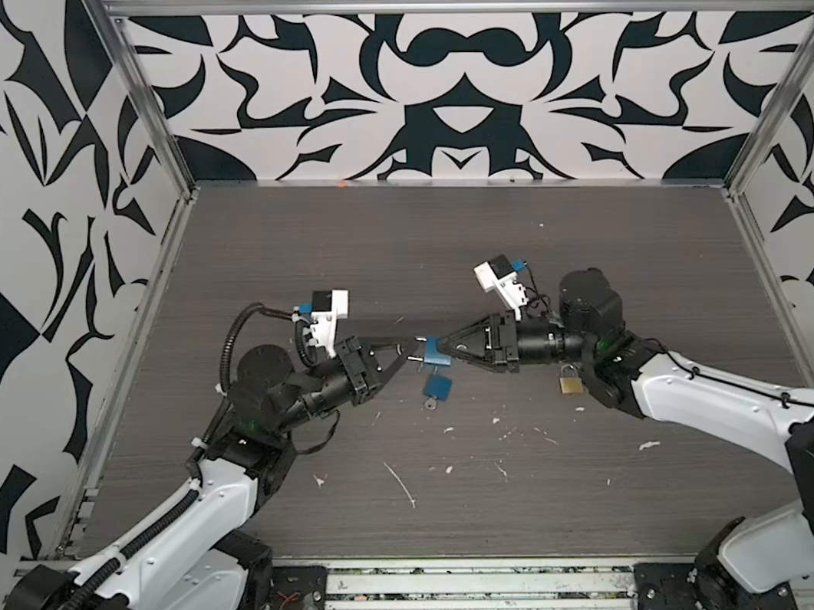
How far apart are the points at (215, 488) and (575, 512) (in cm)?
50.9
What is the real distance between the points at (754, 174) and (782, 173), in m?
0.093
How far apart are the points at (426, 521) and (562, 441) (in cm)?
23.8
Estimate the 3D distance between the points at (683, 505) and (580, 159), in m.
0.696
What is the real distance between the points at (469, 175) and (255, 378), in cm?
77.5
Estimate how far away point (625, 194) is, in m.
1.262
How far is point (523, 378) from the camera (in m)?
0.956
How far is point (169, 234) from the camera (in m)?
1.226
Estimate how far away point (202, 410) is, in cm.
64.4
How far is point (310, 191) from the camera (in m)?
1.239
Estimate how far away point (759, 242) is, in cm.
121.7
